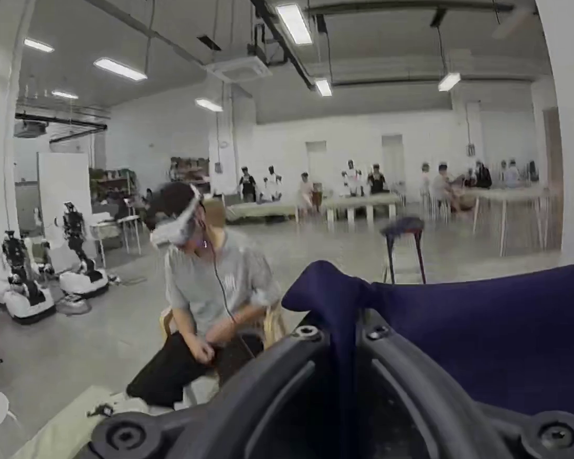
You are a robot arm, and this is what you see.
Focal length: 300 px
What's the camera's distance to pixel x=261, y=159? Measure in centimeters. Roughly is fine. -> The camera is 843 cm from pixel x=261, y=159.
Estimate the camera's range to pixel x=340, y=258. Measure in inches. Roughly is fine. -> It's roughly 168 in from the lens.
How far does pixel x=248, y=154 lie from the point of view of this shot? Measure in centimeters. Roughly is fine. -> Depth: 850 cm.
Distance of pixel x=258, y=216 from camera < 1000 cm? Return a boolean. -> True
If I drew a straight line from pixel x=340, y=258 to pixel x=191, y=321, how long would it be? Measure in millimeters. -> It comes to 3251 mm.
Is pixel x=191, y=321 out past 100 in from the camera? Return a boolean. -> False
